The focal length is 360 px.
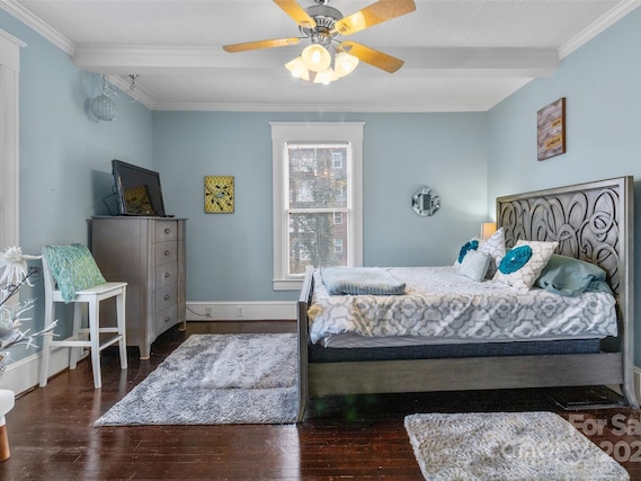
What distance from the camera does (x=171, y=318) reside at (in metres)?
3.72

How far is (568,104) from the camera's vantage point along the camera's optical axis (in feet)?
9.67

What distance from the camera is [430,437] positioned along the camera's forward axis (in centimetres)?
194

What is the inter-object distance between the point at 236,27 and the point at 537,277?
2.78m

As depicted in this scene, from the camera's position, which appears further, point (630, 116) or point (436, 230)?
point (436, 230)

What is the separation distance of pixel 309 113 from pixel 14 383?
363cm

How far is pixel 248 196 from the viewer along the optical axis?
4.36m

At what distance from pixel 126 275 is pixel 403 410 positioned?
2543mm

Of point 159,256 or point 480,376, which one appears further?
point 159,256

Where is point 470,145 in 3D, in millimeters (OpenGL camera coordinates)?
(1822, 1151, -4378)

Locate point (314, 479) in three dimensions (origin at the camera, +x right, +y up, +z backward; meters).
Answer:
(-0.03, -1.10, -1.68)

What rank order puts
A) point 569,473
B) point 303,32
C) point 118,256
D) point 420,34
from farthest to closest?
point 118,256 > point 420,34 > point 303,32 > point 569,473

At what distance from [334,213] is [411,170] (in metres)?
1.07

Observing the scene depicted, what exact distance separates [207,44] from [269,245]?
2213mm

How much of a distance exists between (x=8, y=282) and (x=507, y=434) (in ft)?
9.27

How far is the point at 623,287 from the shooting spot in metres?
2.25

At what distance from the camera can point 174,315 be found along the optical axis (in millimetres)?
3779

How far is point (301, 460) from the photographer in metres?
1.81

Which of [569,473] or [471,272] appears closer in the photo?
[569,473]

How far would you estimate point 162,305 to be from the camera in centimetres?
351

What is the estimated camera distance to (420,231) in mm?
4397

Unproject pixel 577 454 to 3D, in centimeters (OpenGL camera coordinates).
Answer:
(128, -106, -178)

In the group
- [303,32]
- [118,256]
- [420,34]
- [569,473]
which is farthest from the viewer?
[118,256]
